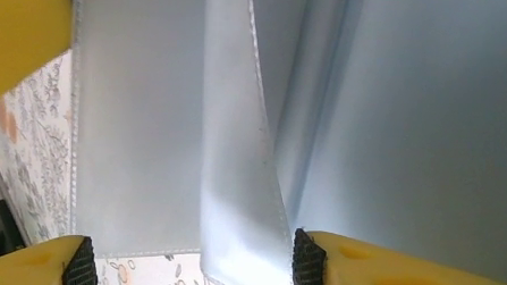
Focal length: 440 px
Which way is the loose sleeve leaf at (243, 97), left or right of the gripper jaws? Right.
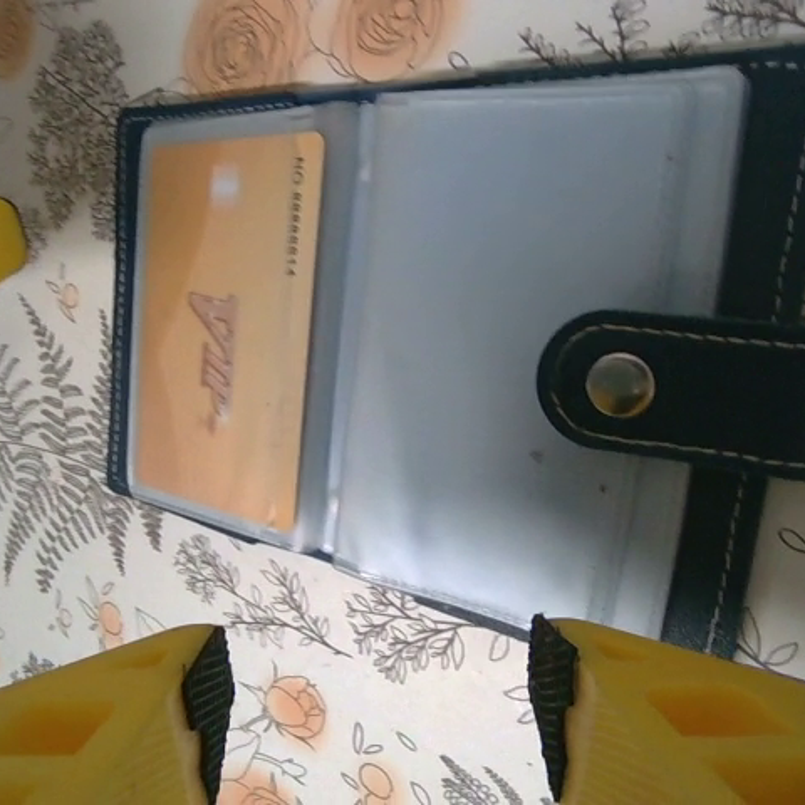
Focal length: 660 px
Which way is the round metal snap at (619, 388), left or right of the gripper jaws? Right.
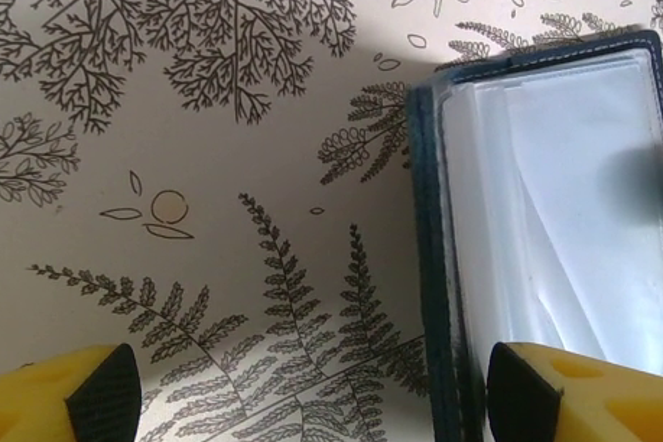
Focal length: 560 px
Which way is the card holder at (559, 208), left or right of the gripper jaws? Right.
